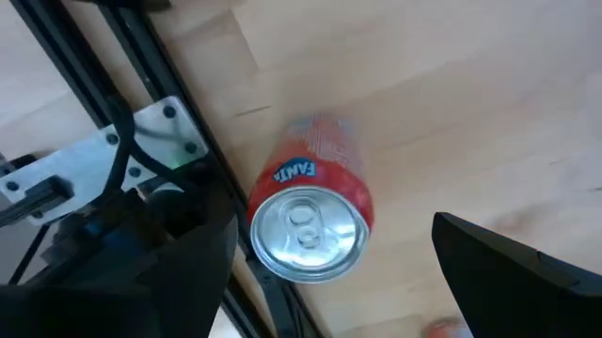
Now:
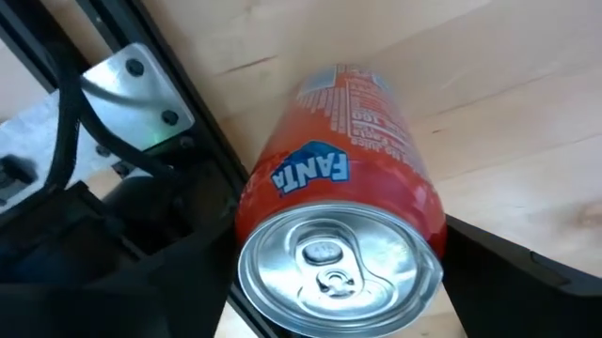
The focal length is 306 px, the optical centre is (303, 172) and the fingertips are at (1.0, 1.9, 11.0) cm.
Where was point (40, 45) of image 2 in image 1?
[102, 97]
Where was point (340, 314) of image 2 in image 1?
[309, 264]
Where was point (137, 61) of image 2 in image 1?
[172, 108]
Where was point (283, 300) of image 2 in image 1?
[276, 256]
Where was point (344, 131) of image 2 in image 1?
[315, 151]
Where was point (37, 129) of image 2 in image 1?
[84, 154]
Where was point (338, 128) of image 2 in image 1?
[311, 149]
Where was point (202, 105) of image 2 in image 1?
[213, 140]
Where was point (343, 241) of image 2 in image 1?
[312, 210]
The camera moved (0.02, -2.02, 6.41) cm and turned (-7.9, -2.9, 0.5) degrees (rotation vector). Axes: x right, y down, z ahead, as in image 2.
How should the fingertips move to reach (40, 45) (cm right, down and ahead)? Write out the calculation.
In image 1: (102, 97)
Lens distortion: small
With the camera's turn undone = (102, 97) rotated by (7.9, 2.9, -0.5) degrees = (115, 55)
Shift in x = 115 − 40 = 75 px
Pixels from centre = 115 − 303 = -188 px
Depth = (focal length × move right − pixels from centre × move ahead) ÷ shift = (306 × 0.02 − (-188) × 6.41) ÷ 75 = (6.12 − (-1205.08)) ÷ 75 = 1211.2 ÷ 75 = 16.1 cm
Right of the camera ≈ -14.0 cm
Down from the camera ≈ -6.8 cm
Offset = (right, down, depth) − fingertips = (-14.0, -6.8, 16.1) − (1.0, 1.9, 11.0) = (-15.0, -8.7, 5.1) cm
Between the fingers? no
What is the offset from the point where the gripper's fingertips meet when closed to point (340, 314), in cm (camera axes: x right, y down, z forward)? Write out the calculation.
In image 1: (309, 264)
Lens distortion: small
With the camera's turn undone = (309, 264) rotated by (7.9, 2.9, -0.5) degrees = (325, 220)
Shift in y = 220 − 314 = -94 px
Pixels from centre = 220 − 172 = 48 px
Depth = (focal length × move down − pixels from centre × move ahead) ÷ shift = (306 × (-2.02) − 48 × 6.41) ÷ (-94) = (-618.12 − 307.68) ÷ (-94) = -925.8 ÷ (-94) = 9.8 cm
Right of the camera = (x − centre x) × depth ÷ focal length = (340 − 303) × 9.8 ÷ 306 = 1.2 cm
Down from the camera = (y − centre y) × depth ÷ focal length = (314 − 172) × 9.8 ÷ 306 = 4.5 cm
Offset = (right, down, depth) − fingertips = (1.2, 4.5, 9.8) − (1.0, 1.9, 11.0) = (0.2, 2.6, -1.2) cm
Between the fingers? no
